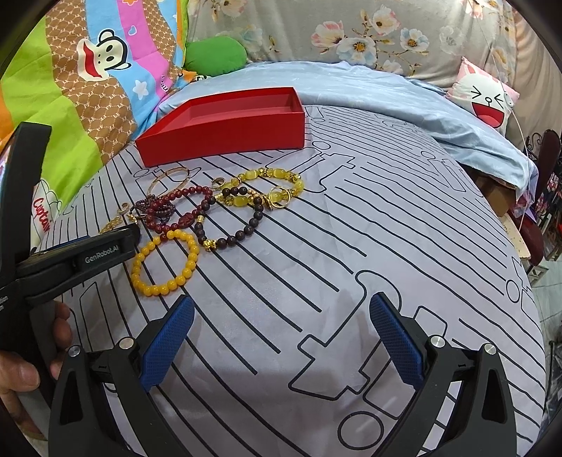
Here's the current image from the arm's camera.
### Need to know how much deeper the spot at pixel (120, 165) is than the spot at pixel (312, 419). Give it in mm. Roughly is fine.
approximately 212 millimeters

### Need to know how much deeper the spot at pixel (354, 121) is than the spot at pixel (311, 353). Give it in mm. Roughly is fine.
approximately 242 millimeters

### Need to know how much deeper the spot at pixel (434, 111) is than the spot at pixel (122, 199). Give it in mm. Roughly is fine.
approximately 184 millimeters

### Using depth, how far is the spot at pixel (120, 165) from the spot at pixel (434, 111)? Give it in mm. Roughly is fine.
approximately 742 millimeters

